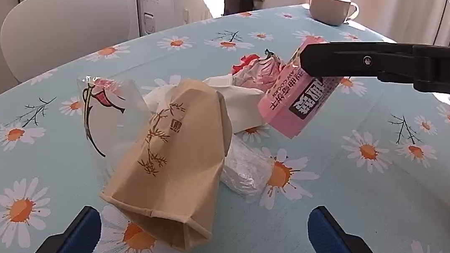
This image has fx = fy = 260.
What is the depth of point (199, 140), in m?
0.128
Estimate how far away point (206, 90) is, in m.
0.135
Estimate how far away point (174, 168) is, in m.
0.123
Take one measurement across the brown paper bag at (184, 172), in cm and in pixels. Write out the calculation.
True span ≈ 7.5 cm
Endpoints: (143, 229), (227, 114)
Span in pixels = √((227 − 143)² + (229 − 114)²) = 142 px
